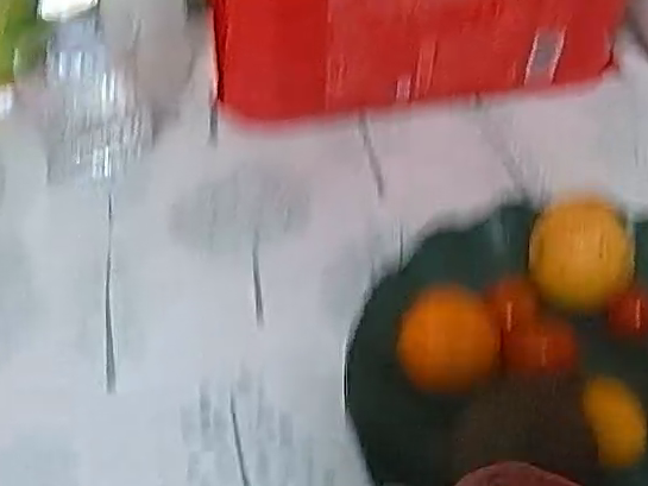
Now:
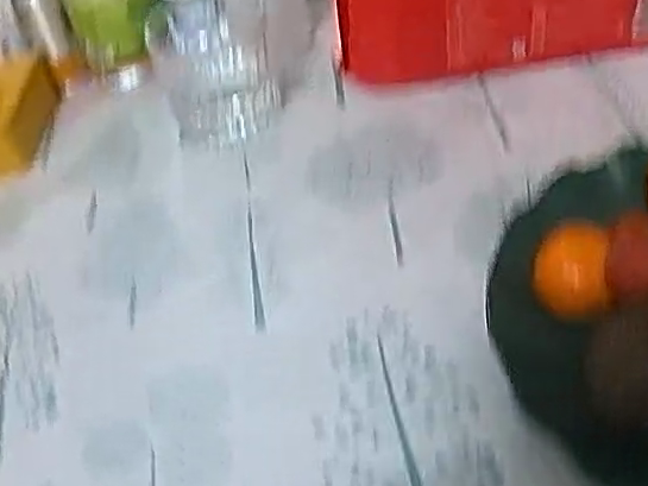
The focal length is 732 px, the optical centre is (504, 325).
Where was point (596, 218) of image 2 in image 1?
[470, 282]
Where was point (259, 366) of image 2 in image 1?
[108, 431]
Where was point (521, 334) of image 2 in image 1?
[380, 409]
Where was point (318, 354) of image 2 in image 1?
[168, 421]
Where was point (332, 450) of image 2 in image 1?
out of view
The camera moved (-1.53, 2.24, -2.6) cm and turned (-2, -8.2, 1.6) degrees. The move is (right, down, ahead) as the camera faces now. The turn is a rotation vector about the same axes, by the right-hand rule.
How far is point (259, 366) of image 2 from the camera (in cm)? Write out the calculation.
Match in image 1: (108, 431)
Lens distortion: too large to triangulate
Estimated depth ≈ 36.0 cm
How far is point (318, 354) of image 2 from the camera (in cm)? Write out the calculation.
Match in image 1: (168, 421)
Lens distortion: too large to triangulate
Estimated depth ≈ 36.4 cm
